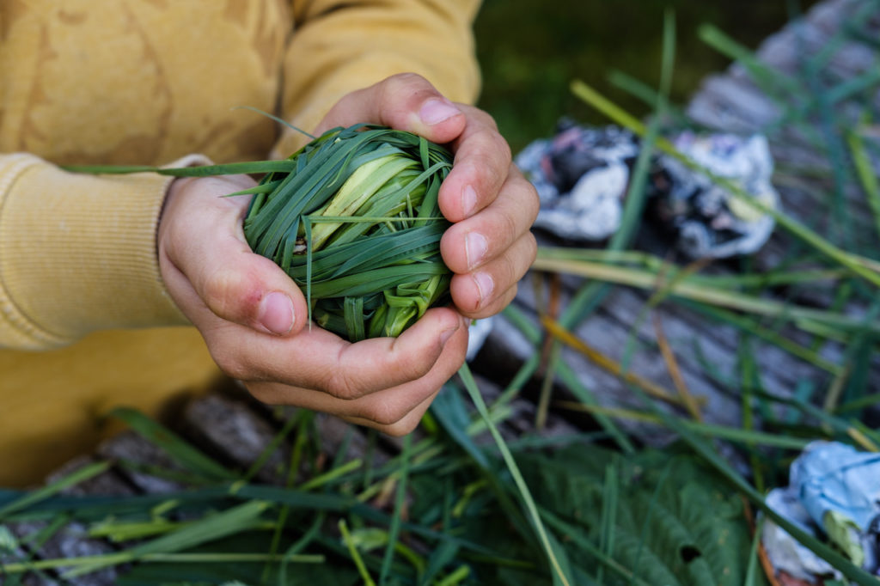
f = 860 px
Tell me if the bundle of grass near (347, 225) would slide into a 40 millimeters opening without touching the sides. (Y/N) N
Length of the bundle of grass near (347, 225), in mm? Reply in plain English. It's about 121 millimeters long.
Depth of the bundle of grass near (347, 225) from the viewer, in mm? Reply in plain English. About 262 millimeters.
